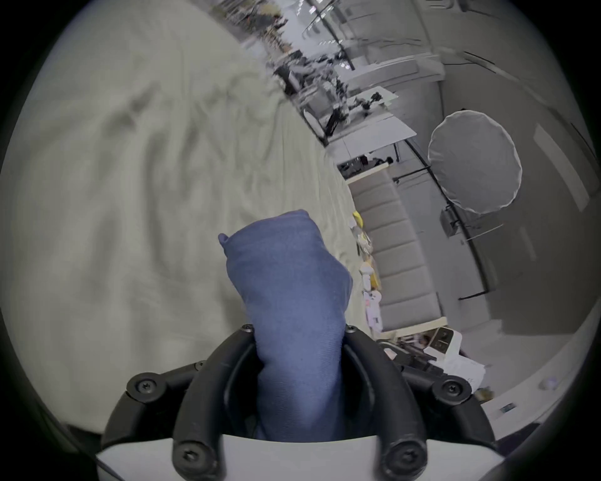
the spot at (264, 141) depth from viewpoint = 0.388 metres
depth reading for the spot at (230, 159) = 0.256 metres
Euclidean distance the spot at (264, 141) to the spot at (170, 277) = 0.379 metres
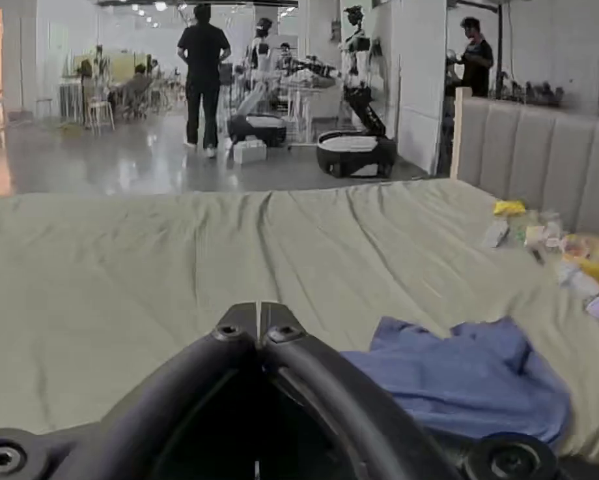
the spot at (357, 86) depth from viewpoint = 2.934 metres
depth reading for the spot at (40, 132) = 4.779 metres
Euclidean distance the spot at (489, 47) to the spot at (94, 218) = 4.617 metres
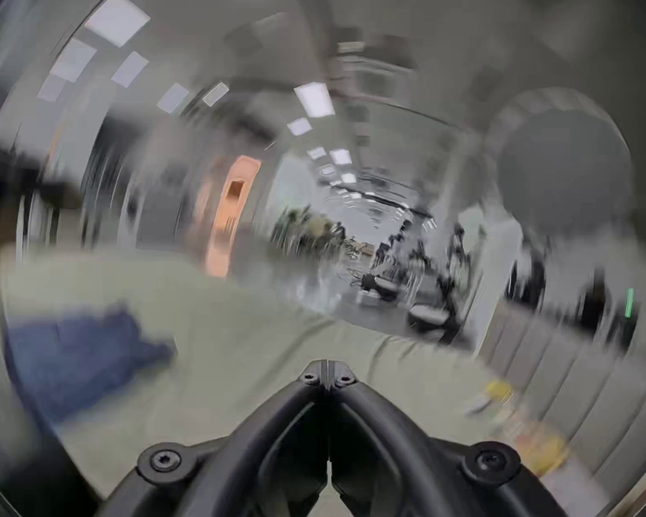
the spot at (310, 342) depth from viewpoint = 0.960 metres
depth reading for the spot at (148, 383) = 0.411 metres
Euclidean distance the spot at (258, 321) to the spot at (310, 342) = 0.256 metres
